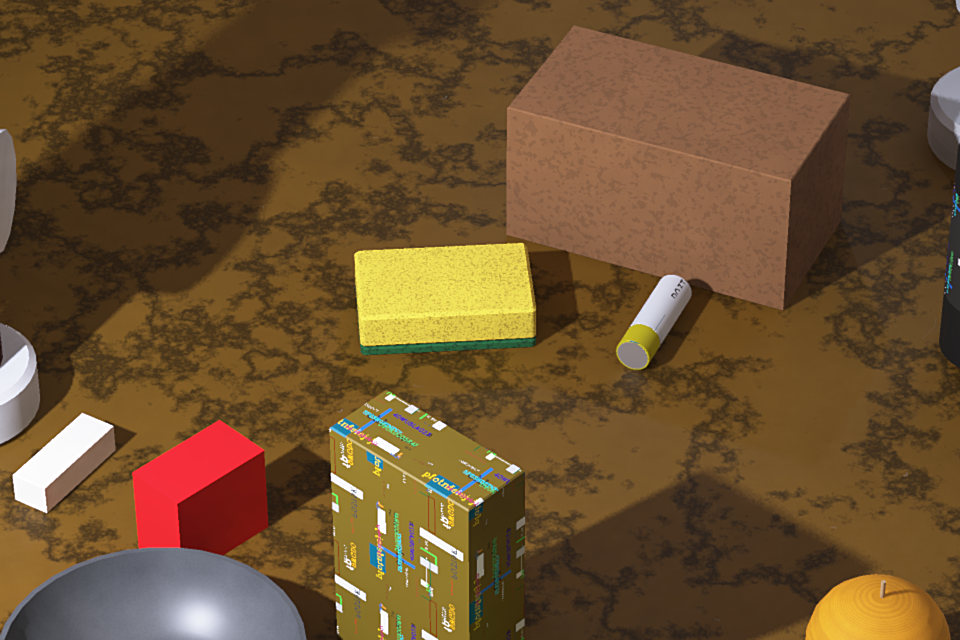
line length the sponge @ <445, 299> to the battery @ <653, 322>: 12 centimetres
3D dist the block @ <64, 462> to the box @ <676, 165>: 40 centimetres
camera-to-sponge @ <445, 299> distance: 207 centimetres
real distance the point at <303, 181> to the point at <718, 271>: 28 centimetres
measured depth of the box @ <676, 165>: 208 centimetres
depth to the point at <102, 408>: 204 centimetres
